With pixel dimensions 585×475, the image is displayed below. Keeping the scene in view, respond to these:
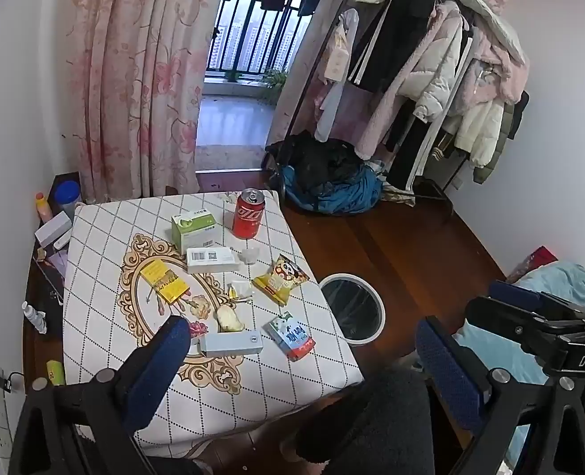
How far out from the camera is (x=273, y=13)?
1.952 m

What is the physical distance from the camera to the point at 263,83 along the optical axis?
2477 mm

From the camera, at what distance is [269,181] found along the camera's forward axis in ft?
5.002

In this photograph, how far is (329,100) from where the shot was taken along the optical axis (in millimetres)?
1135

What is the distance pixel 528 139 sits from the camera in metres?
1.254

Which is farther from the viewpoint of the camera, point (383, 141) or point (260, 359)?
point (383, 141)

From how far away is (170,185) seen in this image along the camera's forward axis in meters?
1.234

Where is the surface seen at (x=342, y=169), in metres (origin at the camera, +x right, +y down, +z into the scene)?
(0.245, -0.335, 1.311)

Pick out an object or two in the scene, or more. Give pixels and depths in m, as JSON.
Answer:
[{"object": "red cola can", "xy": [249, 213], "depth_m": 0.597}, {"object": "yellow pack", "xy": [164, 280], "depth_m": 0.502}, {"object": "yellow snack bag", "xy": [281, 279], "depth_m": 0.559}, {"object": "floral curtain", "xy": [134, 69], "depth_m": 0.739}, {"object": "grey-blue box", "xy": [232, 343], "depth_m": 0.442}, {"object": "round bin", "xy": [354, 308], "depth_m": 0.933}]

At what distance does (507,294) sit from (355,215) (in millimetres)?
1418

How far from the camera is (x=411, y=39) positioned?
86.4 centimetres

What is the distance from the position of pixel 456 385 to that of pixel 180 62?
118.7 cm

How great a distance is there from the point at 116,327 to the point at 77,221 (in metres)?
0.312

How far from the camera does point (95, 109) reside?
0.729m

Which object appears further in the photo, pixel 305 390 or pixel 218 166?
pixel 218 166

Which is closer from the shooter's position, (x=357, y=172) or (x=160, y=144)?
(x=160, y=144)

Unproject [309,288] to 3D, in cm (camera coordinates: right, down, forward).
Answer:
(3.8, 11.5, 61.2)

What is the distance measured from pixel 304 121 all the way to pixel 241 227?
0.959 m
